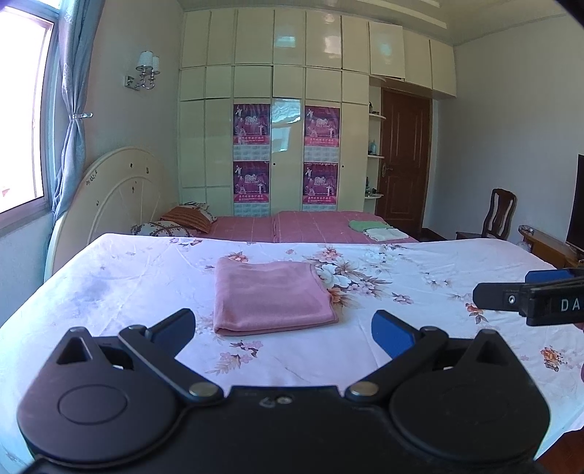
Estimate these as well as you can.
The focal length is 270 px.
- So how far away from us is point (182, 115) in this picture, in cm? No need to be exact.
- ~243 cm
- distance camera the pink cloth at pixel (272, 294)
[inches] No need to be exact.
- ~22 in
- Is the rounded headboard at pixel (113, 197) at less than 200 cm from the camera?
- Yep
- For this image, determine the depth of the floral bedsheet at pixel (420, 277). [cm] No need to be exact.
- ~70 cm
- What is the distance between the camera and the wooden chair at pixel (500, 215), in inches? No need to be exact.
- ~84 in
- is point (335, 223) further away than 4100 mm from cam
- Nope
